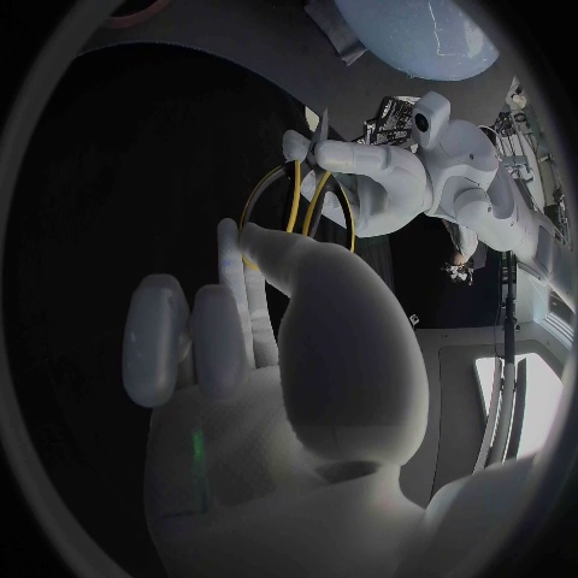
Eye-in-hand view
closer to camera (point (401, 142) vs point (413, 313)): point (401, 142)
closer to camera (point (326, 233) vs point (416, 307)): point (326, 233)
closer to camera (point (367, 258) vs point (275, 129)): point (275, 129)
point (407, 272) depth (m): 2.0
